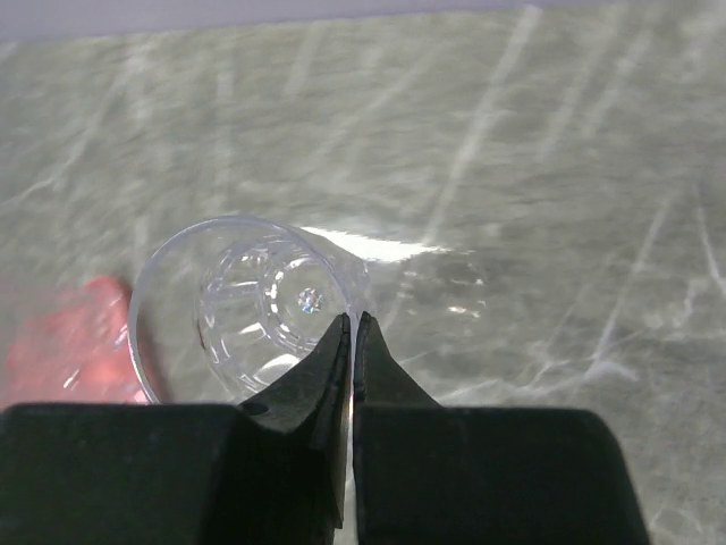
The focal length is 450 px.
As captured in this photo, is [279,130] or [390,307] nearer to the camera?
[390,307]

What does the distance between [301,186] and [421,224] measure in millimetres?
99

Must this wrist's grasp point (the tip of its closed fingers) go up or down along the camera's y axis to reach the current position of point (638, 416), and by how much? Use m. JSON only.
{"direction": "down", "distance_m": 0.058}

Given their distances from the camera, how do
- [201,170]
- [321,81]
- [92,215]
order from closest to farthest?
[321,81] < [201,170] < [92,215]

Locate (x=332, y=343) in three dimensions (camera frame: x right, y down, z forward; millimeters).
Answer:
(-10, 19, 114)

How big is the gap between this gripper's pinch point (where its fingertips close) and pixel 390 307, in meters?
0.15

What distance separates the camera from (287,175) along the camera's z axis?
13.17 inches

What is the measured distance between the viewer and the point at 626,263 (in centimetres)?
23.5

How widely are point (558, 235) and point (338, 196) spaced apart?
0.483 feet

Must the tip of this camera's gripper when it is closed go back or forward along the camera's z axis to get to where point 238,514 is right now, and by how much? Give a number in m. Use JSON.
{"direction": "back", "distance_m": 0.113}

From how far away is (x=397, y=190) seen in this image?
0.966 feet

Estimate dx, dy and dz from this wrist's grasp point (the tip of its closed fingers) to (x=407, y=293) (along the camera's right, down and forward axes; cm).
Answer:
(2.9, -0.3, 14.1)

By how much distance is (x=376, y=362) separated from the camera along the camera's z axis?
3.96 inches

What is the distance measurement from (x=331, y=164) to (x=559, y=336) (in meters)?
0.19

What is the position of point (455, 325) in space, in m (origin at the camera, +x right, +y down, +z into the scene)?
(0.052, 0.034, 0.276)

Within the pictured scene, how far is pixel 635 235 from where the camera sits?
0.766 feet

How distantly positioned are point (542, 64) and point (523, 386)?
0.19 metres

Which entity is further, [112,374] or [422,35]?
[112,374]

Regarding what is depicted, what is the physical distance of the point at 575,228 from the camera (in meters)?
0.25

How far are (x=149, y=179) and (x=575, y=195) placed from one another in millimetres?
356

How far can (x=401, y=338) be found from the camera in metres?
0.29

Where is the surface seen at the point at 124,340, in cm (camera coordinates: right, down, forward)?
(-23.0, 6.5, 41.2)

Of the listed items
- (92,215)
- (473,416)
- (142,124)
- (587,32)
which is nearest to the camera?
(473,416)

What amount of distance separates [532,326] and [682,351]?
73 mm

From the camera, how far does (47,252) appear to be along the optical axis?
478 millimetres

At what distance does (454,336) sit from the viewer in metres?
0.28

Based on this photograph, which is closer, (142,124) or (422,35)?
(422,35)
